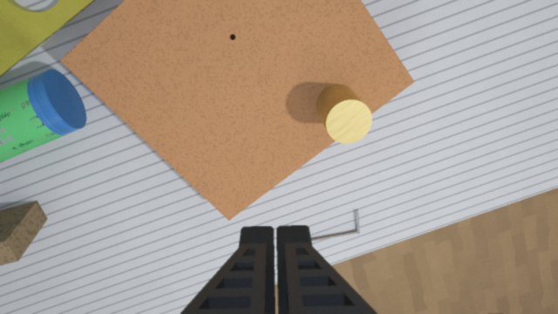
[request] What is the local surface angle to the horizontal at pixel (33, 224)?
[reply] 90°
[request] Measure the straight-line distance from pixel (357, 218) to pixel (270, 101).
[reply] 18.4cm
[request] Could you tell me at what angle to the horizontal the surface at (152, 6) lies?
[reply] 0°
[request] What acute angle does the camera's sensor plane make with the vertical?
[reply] 64°
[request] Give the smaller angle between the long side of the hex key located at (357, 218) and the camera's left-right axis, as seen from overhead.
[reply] 8°
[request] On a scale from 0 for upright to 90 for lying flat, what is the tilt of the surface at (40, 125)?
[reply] 75°
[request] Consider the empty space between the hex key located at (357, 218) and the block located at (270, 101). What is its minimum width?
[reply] 8.5cm
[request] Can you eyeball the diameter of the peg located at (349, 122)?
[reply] 3.6cm
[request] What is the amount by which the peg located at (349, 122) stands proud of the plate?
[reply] 4.5cm
